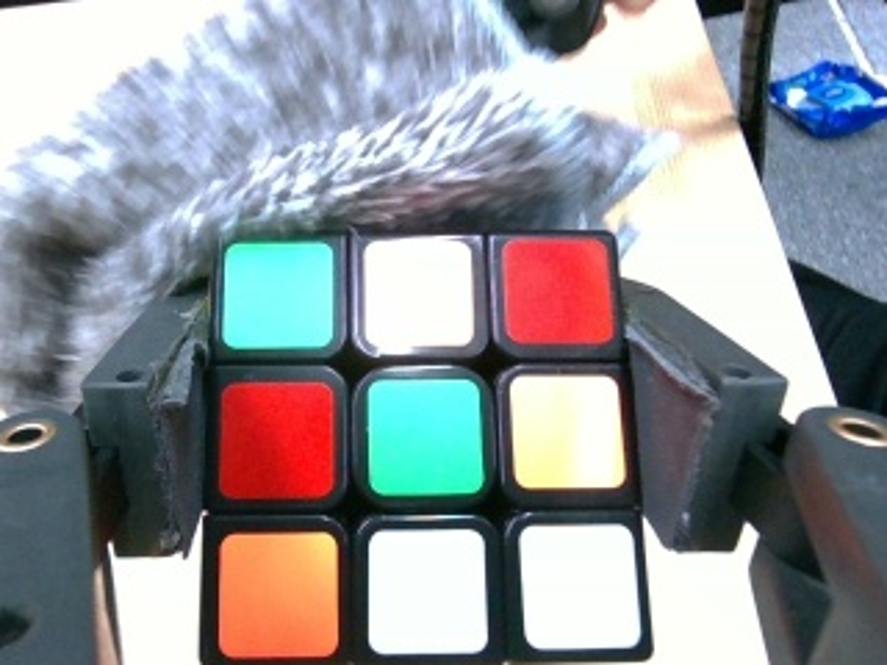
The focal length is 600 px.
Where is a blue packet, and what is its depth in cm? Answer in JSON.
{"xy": [835, 92], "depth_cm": 118.1}
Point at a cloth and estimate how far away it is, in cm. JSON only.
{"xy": [334, 137], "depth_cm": 11.4}
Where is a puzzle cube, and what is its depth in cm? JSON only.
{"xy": [419, 441], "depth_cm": 8.5}
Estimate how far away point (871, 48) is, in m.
1.333
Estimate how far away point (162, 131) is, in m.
0.116
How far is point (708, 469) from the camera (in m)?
0.073
